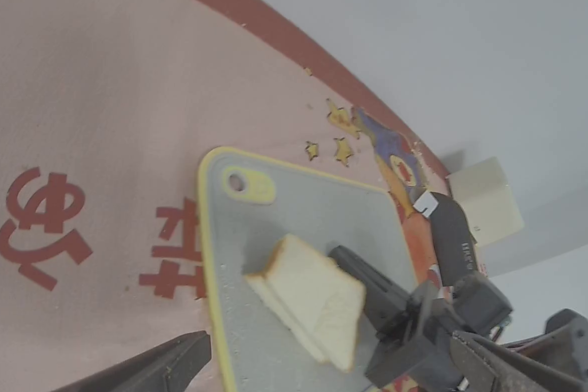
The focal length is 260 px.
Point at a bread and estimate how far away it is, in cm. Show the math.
Position in the image: (309, 305)
Edges: (290, 331), (347, 272)
Apparent size = sqrt((347 - 290)**2 + (331 - 272)**2) = 82 px
Physical size ~ 5.1 cm
Distance = focal length * physical size / apparent size = 260 * 5.1 / 82 = 16.2 cm
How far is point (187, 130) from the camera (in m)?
0.158
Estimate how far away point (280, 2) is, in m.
0.311
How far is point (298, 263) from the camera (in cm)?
15.4
